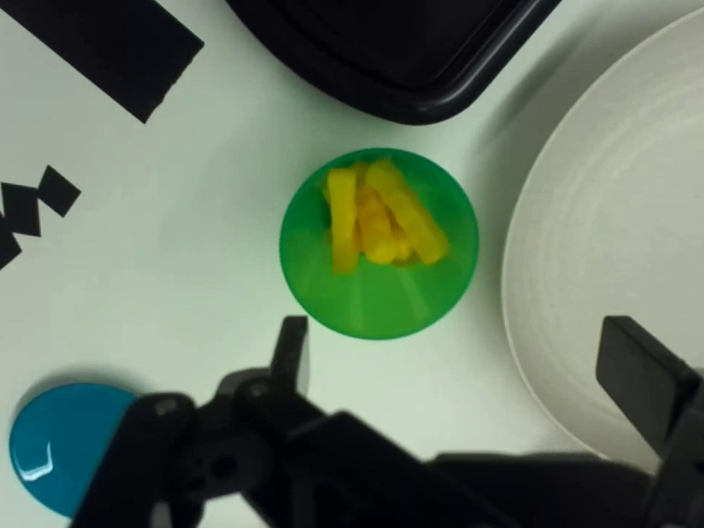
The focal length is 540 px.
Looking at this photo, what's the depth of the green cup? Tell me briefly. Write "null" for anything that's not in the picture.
Roughly 9.6 inches from the viewpoint.
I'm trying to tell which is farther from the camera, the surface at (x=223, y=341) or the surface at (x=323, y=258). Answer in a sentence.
It would be the surface at (x=223, y=341).
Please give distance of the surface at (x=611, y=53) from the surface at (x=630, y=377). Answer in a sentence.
The distance is about 7.5 inches.
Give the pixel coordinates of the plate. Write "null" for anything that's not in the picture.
(x=681, y=220)
